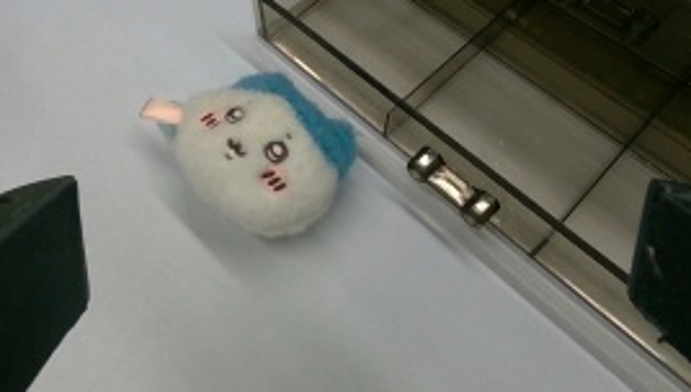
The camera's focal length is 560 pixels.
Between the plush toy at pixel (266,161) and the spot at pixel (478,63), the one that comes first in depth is the plush toy at pixel (266,161).
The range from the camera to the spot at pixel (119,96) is 234 millimeters.
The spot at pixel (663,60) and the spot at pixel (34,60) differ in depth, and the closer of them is the spot at pixel (663,60).
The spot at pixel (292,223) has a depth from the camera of 188 millimeters.
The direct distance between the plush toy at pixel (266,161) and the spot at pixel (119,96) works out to 93 millimeters.
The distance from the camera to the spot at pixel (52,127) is 226 millimeters.
